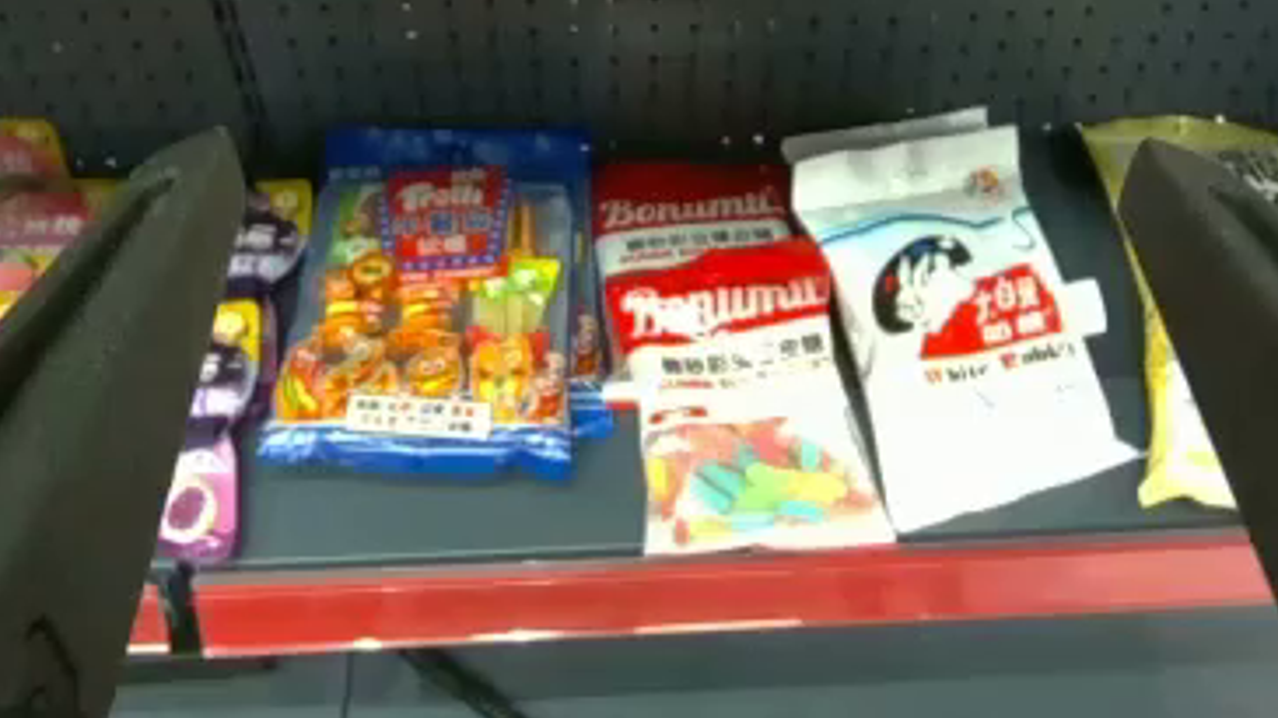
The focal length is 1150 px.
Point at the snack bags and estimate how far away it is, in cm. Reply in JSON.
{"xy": [432, 295], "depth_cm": 64.9}
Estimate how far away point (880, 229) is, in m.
0.65
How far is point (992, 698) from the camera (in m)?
0.92
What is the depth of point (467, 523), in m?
0.59
